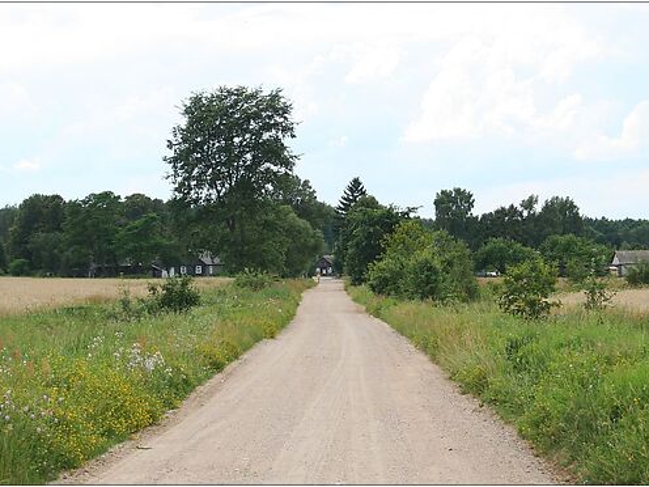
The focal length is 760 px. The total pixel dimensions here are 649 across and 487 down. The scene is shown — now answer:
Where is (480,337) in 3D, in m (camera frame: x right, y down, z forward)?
(3.54, 2.12, 17.17)

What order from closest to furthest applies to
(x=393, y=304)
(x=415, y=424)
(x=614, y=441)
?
(x=614, y=441) → (x=415, y=424) → (x=393, y=304)

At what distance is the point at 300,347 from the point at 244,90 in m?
36.9

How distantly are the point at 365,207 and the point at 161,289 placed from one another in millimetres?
34919

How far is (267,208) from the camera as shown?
5832 cm

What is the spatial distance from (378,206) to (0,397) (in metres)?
56.1

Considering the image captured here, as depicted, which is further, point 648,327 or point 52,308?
point 52,308

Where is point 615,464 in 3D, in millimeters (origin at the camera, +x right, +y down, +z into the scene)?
(2956, 2239, 7706)

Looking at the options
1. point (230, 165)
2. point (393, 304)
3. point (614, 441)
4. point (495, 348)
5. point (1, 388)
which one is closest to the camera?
point (614, 441)

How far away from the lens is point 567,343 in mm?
13102

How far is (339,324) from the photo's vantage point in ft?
113

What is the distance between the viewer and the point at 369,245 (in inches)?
2387

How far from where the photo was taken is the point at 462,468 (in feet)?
28.9

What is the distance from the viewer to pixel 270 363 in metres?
19.9

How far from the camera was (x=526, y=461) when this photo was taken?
9238mm

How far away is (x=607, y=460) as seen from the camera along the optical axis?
310 inches

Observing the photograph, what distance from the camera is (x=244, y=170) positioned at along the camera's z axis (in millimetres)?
57385

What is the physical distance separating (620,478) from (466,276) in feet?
98.7

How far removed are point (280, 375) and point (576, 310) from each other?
892cm

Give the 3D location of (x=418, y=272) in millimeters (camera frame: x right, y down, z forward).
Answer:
(4547, 1430, 36899)

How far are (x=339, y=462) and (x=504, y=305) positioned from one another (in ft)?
45.4

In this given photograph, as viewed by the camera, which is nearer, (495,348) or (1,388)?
(1,388)

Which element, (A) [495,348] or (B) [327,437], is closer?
(B) [327,437]
